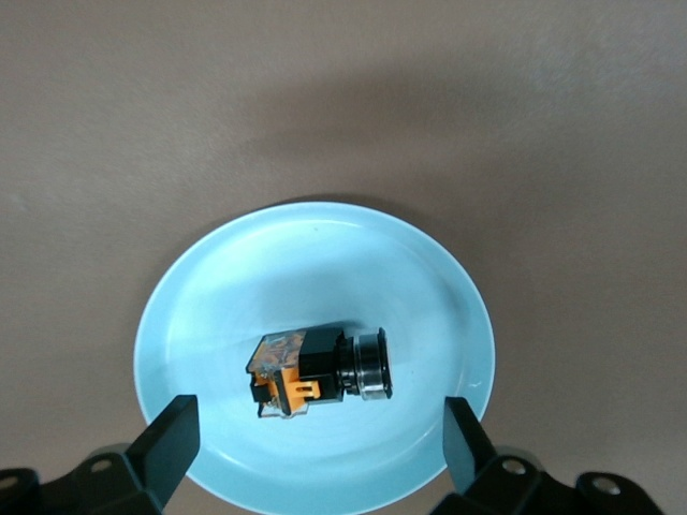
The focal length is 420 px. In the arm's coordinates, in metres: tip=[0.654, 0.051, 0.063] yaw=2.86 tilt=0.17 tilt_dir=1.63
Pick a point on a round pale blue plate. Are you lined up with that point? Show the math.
Round pale blue plate: pixel (216, 311)
Spot straight below the gripper: (320, 380)
Offset right in the picture ≈ -0.054 m
Offset up in the picture ≈ 0.023 m
Picture right, in the arm's axes = (cos(yaw), sin(yaw)) = (cos(2.86), sin(2.86)) = (-0.961, 0.278)
Picture up, in the arm's axes = (-sin(yaw), cos(yaw)) = (-0.278, -0.961)
Move = offset right × picture right + offset up × picture up = -0.054 × (-0.961, 0.278) + 0.023 × (-0.278, -0.961) = (0.045, -0.037) m
Goal = tip + move = (0.654, 0.051) + (0.045, -0.037) = (0.699, 0.014) m
Length of the move = √(0.045² + (-0.037)²) = 0.058 m
Lined up (within 0.02 m)? 0.058 ≥ 0.02, so no
